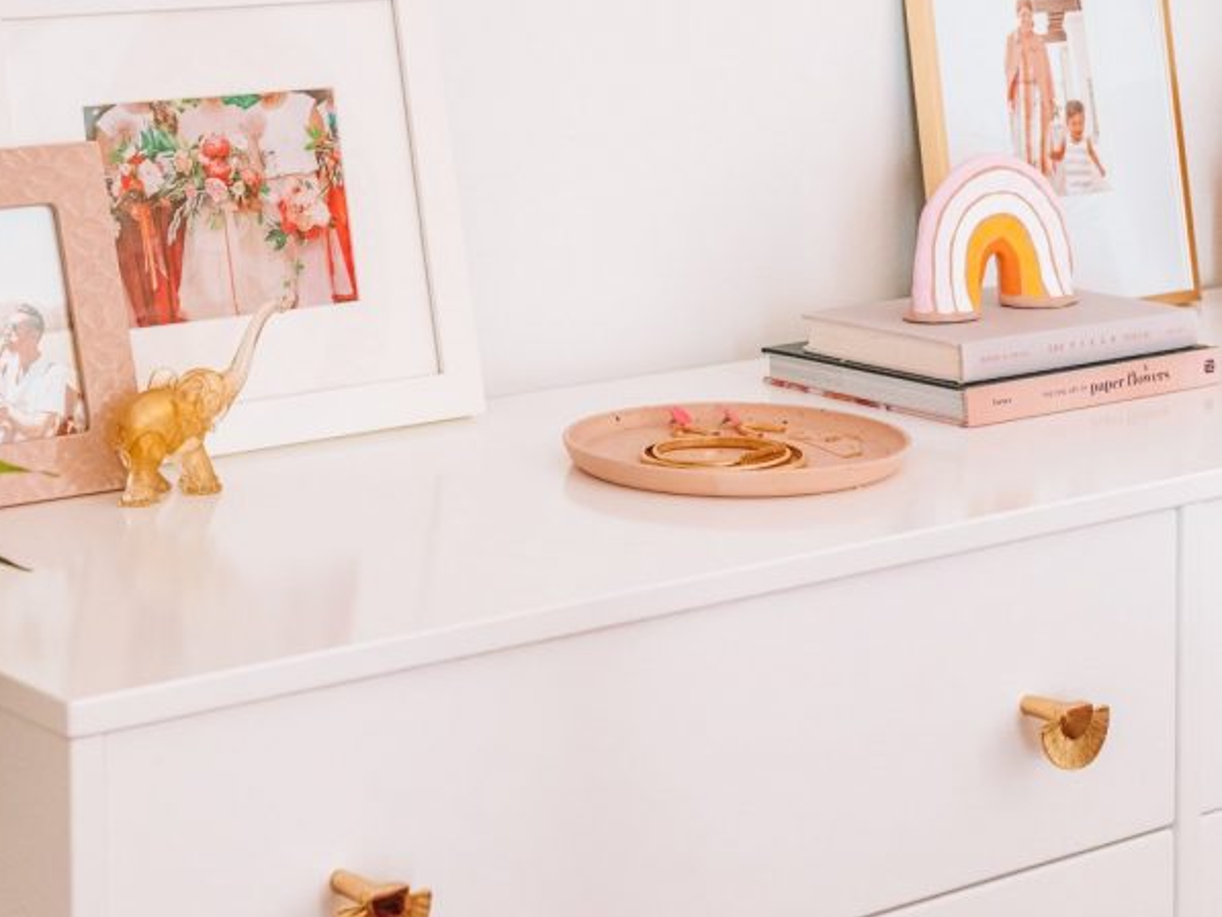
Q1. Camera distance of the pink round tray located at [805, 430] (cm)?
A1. about 232.7 cm

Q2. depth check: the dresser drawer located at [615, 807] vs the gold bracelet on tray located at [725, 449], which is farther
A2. the gold bracelet on tray

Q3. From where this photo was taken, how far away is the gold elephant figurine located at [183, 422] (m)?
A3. about 2.178 m

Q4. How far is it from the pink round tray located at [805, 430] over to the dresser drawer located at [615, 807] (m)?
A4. about 0.430 m

